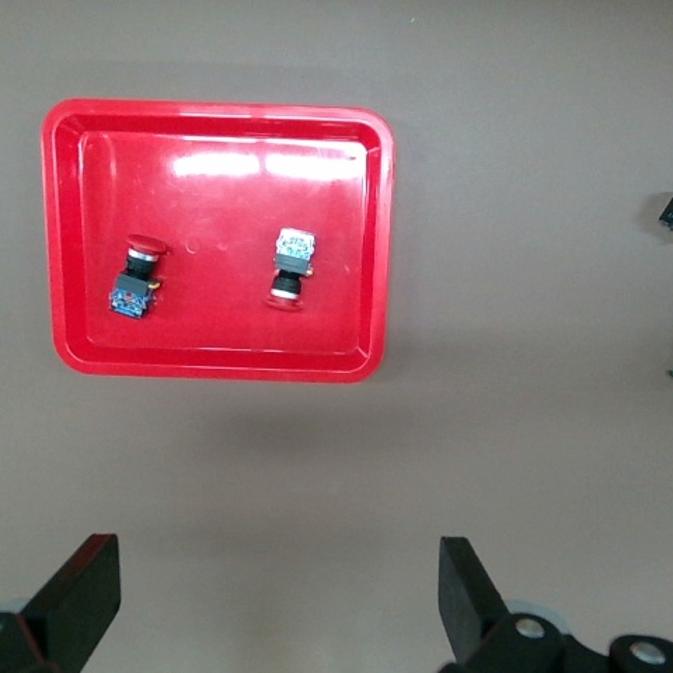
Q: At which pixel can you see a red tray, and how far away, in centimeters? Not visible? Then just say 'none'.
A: (215, 323), 56.6 cm
